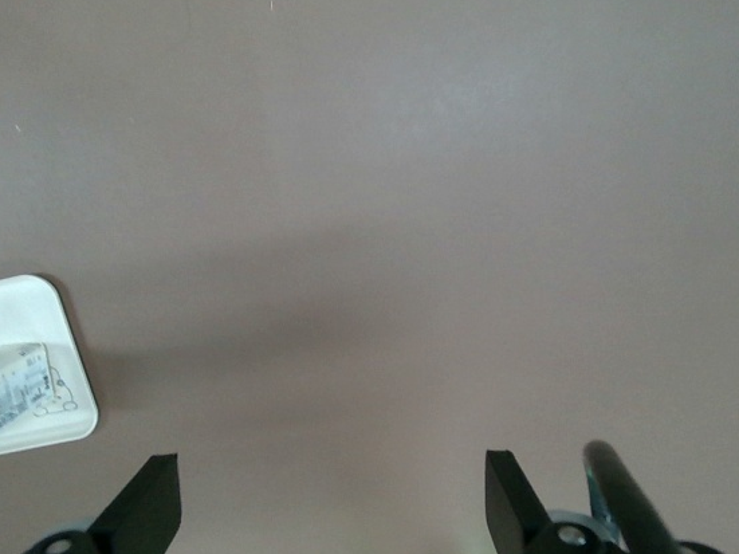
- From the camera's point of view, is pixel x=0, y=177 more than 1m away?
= No
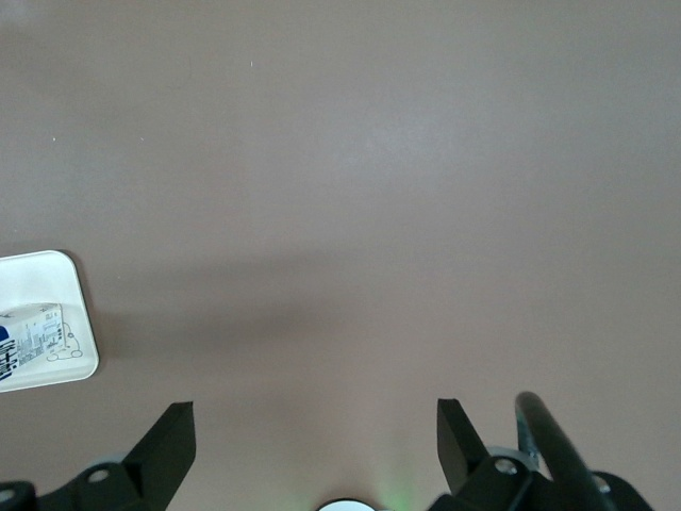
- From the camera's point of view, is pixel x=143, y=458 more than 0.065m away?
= Yes
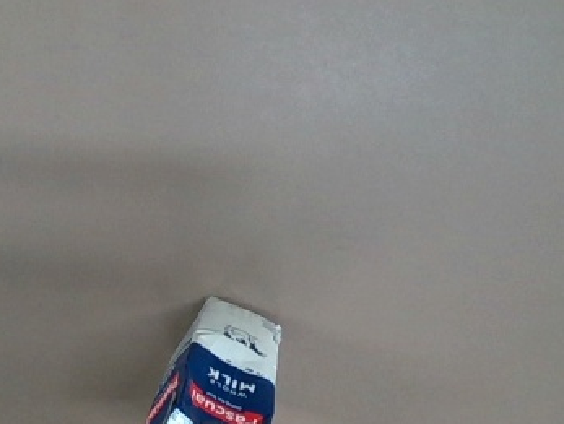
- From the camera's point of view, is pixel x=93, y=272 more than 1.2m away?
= No
